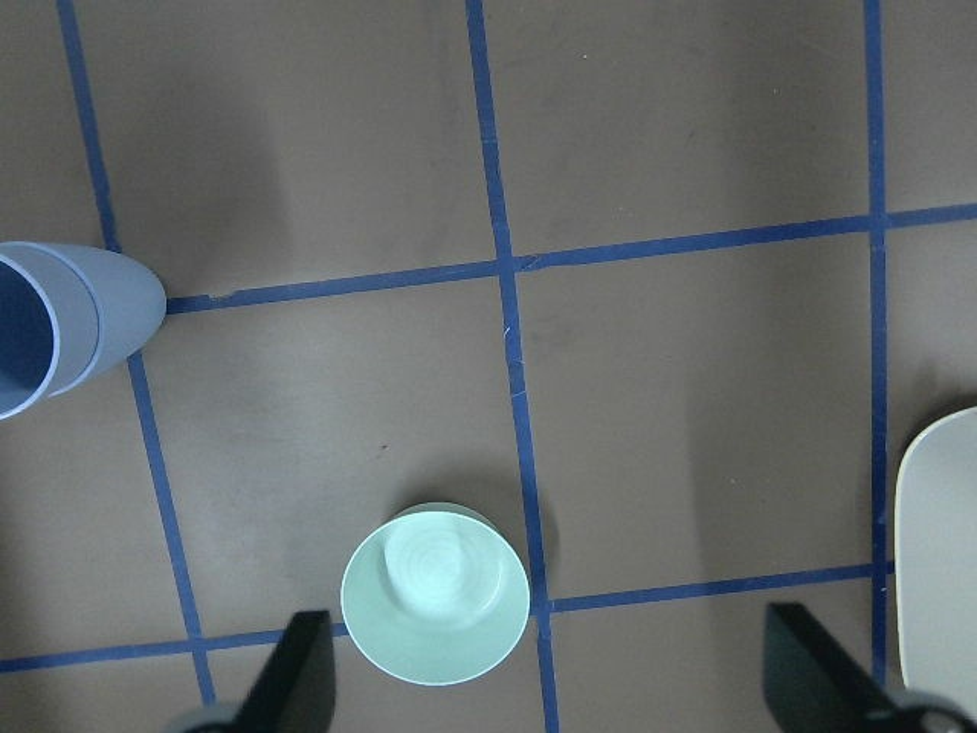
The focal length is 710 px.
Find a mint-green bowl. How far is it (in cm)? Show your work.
Pixel: (435, 587)
Endpoints: (371, 533), (500, 662)
Size in the image = √((500 − 371)² + (662 − 533)²) = 182 px
Real size ≈ 11.9 cm
Depth = focal length × real size ÷ size in the image = 710 × 11.9 ÷ 182 = 46.4 cm
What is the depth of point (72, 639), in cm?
50.0
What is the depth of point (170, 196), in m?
0.441
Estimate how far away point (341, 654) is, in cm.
50.4
